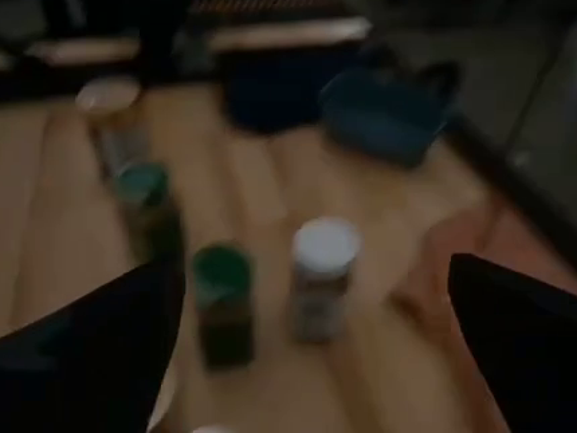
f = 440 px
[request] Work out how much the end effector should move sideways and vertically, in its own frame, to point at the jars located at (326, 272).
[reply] Right 1.9 cm and down 10.0 cm.
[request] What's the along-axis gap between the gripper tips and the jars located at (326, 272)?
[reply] 16.7 cm.
